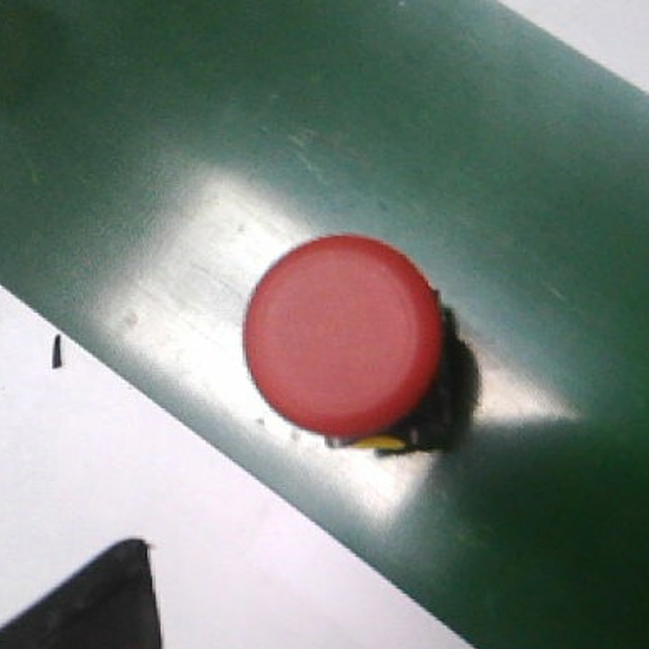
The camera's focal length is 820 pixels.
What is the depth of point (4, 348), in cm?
31.6
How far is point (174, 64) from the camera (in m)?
0.24
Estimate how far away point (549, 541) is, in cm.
21.6
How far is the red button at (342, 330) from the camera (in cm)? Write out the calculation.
Physical size ≈ 3.7 cm
Opposite edges: (342, 236), (342, 437)
Size in pixels = 437 − 236 = 201 px
Depth = focal length × physical size ÷ size in pixels = 820 × 3.7 ÷ 201 = 15.1 cm
